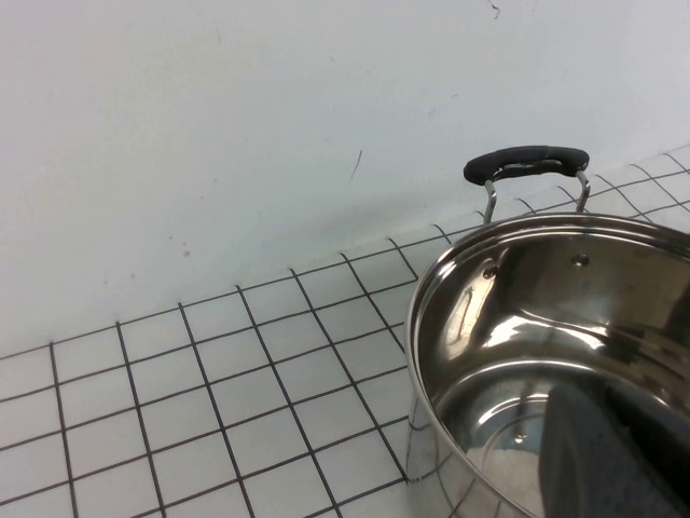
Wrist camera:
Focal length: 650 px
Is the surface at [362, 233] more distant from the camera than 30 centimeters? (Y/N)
Y
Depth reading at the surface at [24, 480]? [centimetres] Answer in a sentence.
I'd say 42.8 centimeters.
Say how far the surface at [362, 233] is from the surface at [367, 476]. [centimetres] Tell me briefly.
About 25.3 centimeters, straight-line.
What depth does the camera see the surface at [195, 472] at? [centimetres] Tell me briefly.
Estimated at 43.6 centimeters.
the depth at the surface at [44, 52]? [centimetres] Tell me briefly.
About 39.2 centimeters from the camera.
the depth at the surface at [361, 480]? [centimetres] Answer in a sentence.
The camera is 43.4 centimeters from the surface at [361, 480].
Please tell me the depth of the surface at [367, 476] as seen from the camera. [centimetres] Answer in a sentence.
That's 43.7 centimeters.
